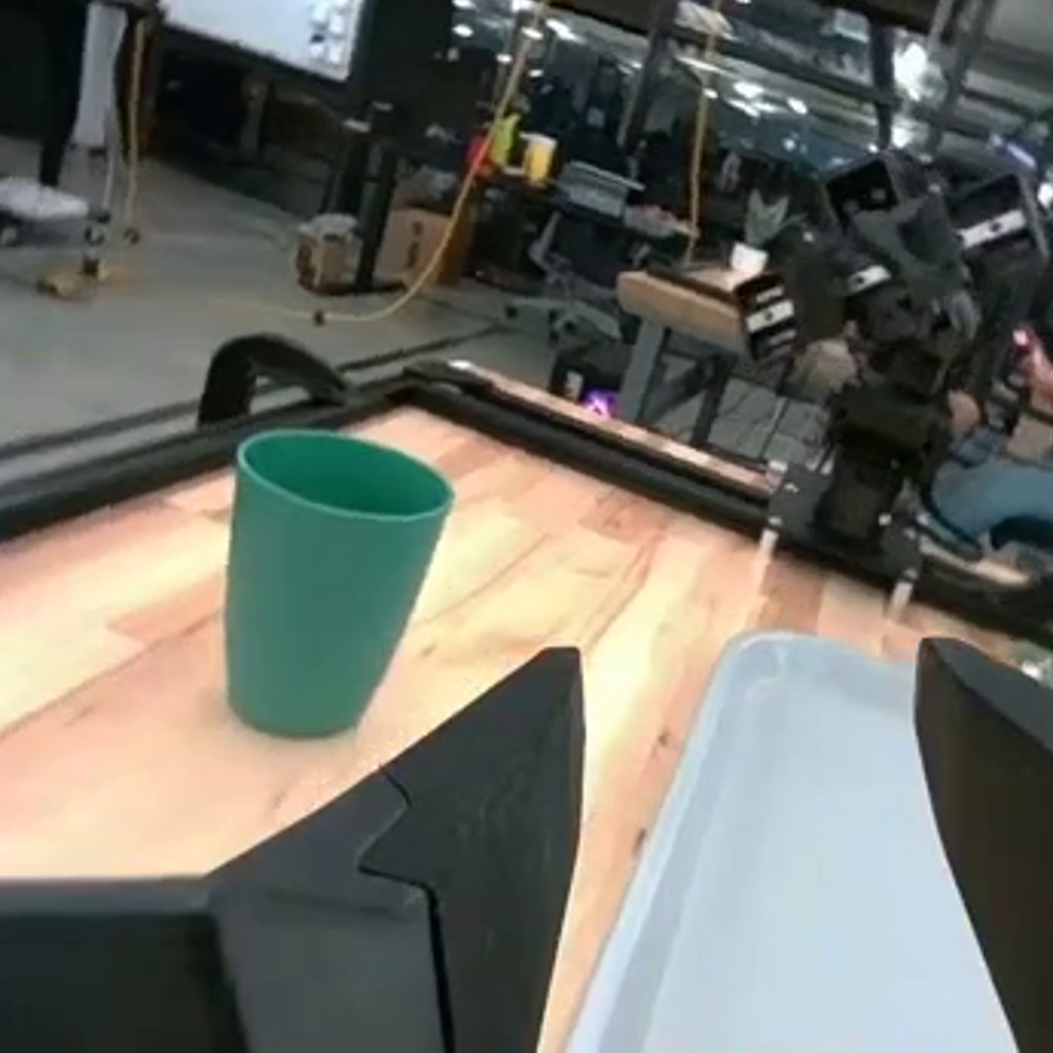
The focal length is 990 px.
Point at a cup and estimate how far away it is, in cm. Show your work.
Pixel: (303, 636)
Edge pixels: (313, 736), (351, 439)
Apparent size = sqrt((351 - 313)^2 + (736 - 439)^2) = 299 px
Actual size: about 11.8 cm
Distance from the camera = focal length * actual size / apparent size = 990 * 11.8 / 299 = 39.1 cm
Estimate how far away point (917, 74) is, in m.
4.332
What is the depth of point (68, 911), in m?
0.036
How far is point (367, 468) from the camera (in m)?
0.403
